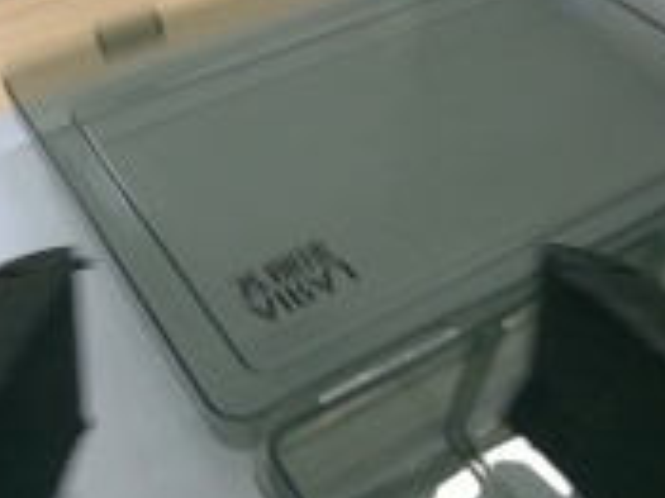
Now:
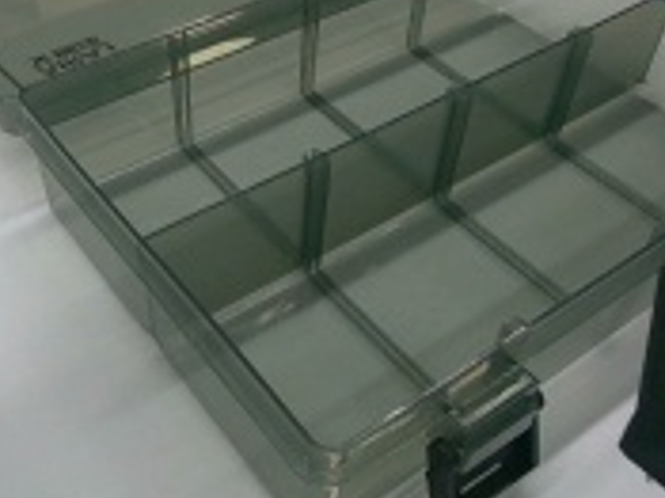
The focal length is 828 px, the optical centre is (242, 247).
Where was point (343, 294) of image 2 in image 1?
out of view
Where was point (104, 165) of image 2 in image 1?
[352, 474]
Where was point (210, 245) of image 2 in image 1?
out of view
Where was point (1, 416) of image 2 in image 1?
out of view
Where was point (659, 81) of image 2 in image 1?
out of view
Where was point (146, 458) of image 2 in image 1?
out of view
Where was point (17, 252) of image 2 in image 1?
out of view
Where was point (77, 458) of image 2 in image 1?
out of view
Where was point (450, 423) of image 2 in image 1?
out of view
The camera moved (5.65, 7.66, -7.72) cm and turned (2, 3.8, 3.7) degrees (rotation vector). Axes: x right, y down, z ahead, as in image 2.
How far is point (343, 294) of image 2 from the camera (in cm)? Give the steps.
In image 1: out of view, so can't triangulate
Depth by eye: about 22.0 cm
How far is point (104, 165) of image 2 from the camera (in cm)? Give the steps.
In image 1: (352, 474)
Lens distortion: small
Corrected for the turn = (352, 474) rotated by (-2, -3.8, -3.7) degrees = (313, 498)
Shift in y = 498 - 165 = 333 px
Pixels from centre = 498 - 247 = 251 px
Depth = (focal length * move down - pixels from centre * move ahead) / shift = (828 * 7.66 - 251 * (-7.72)) / 333 = (6342.48 - (-1937.72)) / 333 = 8280.2 / 333 = 24.9 cm
